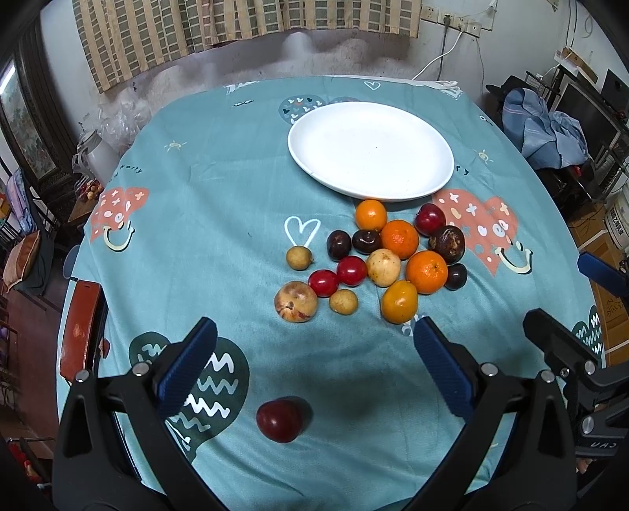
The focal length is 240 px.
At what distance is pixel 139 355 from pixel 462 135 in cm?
63.4

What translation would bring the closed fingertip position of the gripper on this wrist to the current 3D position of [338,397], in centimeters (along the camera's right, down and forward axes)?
(2.2, 10.2, 6.2)

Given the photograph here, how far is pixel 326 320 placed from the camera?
0.763 feet

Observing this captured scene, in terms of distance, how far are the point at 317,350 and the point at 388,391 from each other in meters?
0.08

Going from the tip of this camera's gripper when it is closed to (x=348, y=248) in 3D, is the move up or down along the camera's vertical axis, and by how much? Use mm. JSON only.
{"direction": "up", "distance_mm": 37}

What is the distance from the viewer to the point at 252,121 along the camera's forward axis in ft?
1.35

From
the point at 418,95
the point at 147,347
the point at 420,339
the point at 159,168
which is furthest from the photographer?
the point at 418,95

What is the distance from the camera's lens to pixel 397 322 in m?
0.21

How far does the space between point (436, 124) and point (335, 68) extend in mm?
754

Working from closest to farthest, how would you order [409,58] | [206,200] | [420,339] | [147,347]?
[420,339] < [147,347] < [206,200] < [409,58]

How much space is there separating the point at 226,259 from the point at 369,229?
0.17m

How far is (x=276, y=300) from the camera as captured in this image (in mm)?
225

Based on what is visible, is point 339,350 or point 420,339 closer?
point 420,339

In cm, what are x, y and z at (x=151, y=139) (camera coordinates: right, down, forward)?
(-36.4, -24.7, 40.9)

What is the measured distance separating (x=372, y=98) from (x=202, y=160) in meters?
0.38

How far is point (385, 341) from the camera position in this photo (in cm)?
21.7

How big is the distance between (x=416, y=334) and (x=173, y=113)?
0.68 metres

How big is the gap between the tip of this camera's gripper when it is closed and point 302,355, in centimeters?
10.9

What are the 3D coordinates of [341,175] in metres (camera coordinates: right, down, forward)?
(0.038, -0.104, 0.325)

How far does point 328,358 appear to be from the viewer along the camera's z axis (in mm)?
214

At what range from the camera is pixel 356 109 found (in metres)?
0.39

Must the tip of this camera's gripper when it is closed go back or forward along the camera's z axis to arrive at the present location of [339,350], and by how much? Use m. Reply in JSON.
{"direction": "forward", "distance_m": 0.087}

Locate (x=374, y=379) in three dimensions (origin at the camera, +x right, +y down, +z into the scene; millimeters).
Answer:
(57, 123, 200)

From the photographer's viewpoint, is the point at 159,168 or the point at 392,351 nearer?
the point at 392,351

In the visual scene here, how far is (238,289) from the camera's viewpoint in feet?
0.83

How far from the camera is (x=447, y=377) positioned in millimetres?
72
